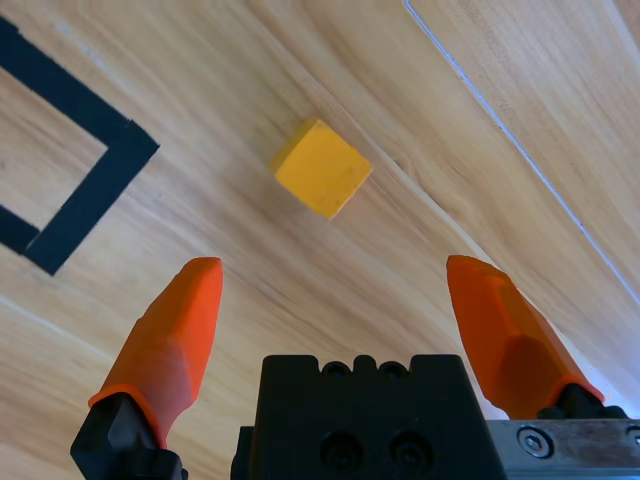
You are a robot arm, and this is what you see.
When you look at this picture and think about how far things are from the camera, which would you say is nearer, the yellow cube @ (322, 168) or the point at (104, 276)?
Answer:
the yellow cube @ (322, 168)
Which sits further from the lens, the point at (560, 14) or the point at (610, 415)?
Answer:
the point at (560, 14)
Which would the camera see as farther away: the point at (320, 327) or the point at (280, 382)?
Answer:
the point at (320, 327)
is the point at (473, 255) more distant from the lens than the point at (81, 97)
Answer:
yep
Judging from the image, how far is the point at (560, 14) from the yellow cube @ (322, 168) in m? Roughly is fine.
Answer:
0.19 m
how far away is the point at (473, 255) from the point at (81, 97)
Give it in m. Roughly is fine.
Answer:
0.27 m
